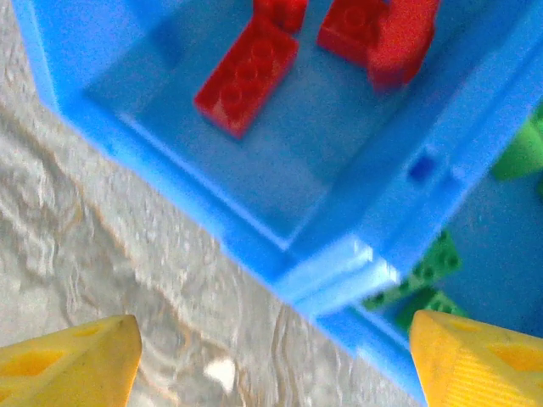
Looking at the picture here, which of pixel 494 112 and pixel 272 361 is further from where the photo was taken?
pixel 272 361

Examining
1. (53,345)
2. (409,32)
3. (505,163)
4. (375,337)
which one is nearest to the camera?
(53,345)

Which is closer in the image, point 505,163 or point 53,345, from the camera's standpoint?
point 53,345

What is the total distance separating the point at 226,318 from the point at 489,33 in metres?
0.20

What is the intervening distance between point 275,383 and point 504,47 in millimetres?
207

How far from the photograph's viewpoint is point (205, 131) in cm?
21.0

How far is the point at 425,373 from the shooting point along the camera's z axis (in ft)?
0.28

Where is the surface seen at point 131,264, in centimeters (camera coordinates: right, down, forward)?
(-8.9, 3.9, 20.8)

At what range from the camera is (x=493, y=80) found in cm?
10.6

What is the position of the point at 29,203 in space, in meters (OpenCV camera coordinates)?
(-0.154, -0.001, 0.207)

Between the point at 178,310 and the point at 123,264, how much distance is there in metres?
0.04

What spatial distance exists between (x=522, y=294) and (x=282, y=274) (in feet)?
0.57

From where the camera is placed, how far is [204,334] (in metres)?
0.21

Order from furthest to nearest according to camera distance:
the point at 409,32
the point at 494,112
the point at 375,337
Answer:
1. the point at 409,32
2. the point at 375,337
3. the point at 494,112

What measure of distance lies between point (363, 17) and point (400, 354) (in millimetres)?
189

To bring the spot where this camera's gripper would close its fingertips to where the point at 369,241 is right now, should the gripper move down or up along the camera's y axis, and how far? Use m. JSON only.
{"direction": "up", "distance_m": 0.024}

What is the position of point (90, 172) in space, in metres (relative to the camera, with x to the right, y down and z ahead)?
(-0.116, -0.020, 0.210)

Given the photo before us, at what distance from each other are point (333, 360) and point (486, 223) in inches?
5.27

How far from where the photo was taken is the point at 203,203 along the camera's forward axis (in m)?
0.16

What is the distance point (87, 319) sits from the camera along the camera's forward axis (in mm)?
205

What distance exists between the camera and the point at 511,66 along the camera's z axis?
107 millimetres

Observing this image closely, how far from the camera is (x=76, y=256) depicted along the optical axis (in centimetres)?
20.7

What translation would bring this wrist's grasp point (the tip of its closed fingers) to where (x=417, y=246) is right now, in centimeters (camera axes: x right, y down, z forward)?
(4.4, -2.2, 0.9)

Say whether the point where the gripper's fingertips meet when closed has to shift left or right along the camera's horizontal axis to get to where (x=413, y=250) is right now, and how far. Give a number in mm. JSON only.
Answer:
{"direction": "right", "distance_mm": 42}

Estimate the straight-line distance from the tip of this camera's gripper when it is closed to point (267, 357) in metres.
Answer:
0.13

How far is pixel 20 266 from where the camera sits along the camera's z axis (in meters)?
0.20

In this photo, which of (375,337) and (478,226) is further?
(478,226)
